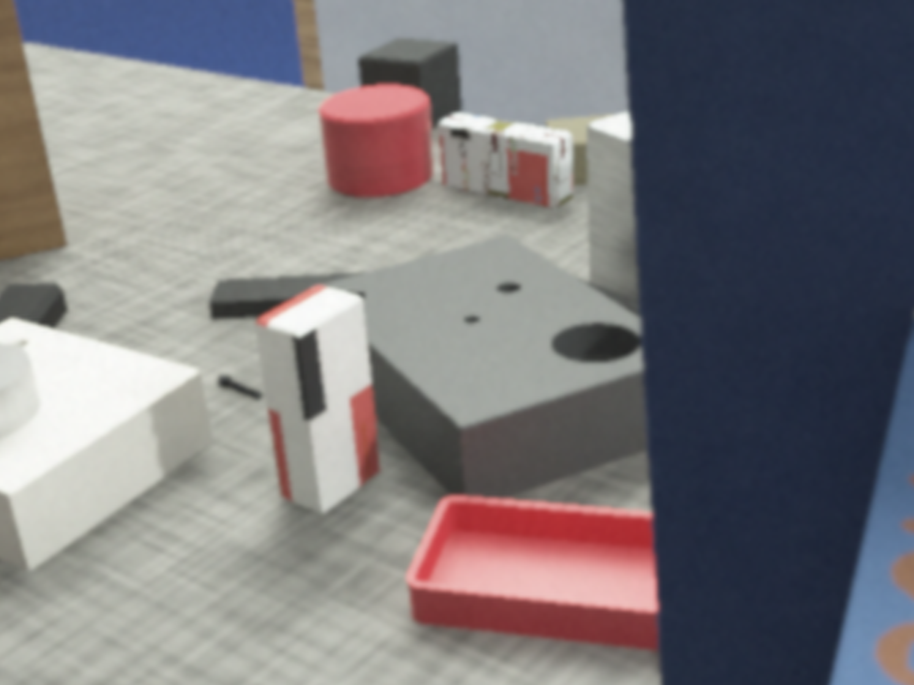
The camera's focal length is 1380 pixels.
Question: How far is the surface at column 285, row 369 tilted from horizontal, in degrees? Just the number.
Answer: 90

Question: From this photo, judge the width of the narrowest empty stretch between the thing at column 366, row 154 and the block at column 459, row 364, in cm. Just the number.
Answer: 11.7

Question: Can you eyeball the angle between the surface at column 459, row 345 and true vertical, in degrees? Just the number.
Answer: 90

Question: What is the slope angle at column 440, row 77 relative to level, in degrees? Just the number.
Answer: 90

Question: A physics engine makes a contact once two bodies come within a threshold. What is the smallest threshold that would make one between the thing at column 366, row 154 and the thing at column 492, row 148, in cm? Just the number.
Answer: 0.7

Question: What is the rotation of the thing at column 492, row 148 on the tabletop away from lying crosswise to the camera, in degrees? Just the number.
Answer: 38

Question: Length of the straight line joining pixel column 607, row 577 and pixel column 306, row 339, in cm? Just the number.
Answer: 9.3

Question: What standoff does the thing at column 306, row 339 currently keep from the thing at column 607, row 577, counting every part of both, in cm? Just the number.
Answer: 3.4

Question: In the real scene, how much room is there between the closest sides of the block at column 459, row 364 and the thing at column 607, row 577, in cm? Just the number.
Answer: 1.0

